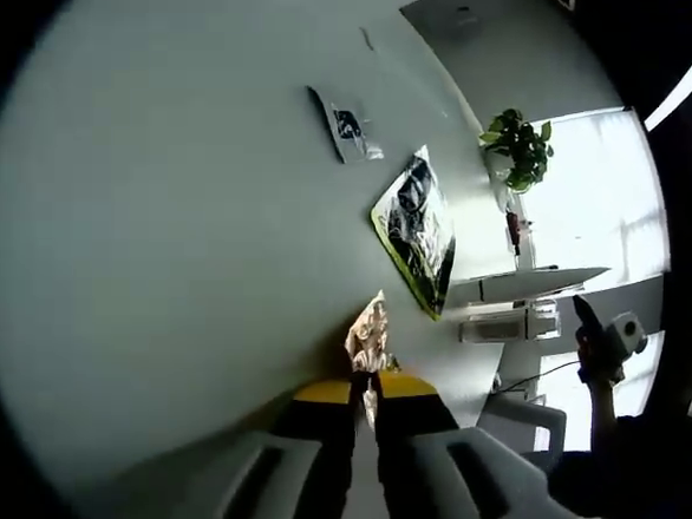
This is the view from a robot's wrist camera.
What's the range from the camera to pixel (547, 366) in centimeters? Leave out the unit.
188.7

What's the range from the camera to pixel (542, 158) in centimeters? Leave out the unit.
71.9

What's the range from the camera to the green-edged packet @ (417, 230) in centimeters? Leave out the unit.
20.6

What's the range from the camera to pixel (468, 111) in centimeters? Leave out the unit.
97.8

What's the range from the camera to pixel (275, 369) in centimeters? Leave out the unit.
9.6

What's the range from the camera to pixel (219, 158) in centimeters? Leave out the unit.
9.0

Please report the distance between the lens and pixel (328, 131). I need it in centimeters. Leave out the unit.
14.6

